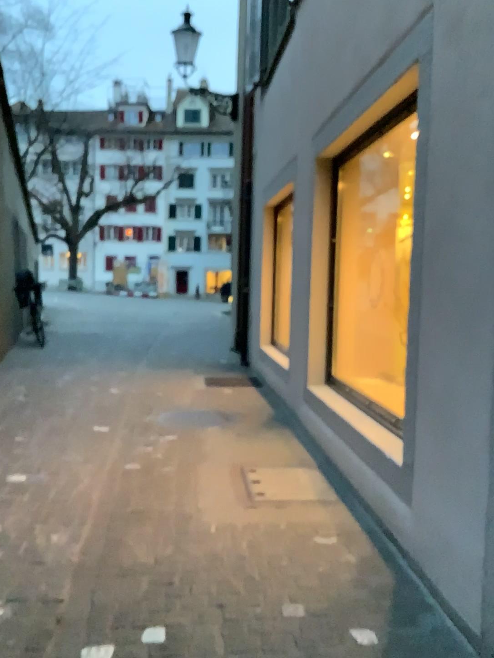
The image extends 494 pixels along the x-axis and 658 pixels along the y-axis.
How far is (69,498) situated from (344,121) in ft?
8.57

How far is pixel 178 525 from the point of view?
134 inches

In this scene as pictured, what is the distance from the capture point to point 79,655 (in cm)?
230

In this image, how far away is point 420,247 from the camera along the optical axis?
286 cm

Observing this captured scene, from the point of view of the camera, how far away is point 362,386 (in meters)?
4.64

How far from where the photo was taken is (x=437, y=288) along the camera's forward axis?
8.93 ft

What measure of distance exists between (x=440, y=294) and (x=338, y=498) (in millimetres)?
1595

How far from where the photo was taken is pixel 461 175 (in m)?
2.53

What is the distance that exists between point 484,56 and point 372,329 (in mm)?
2356

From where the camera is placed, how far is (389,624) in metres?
2.48

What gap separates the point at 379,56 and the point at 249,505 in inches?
90.8

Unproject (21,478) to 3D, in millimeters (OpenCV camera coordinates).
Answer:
(-1244, 826, 4010)

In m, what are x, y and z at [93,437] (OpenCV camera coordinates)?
(-1.03, 0.73, 4.87)

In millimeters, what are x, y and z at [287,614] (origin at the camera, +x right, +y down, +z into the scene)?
(140, 999, 2566)

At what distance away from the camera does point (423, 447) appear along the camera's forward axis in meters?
2.84

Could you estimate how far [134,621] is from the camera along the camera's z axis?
2518 mm
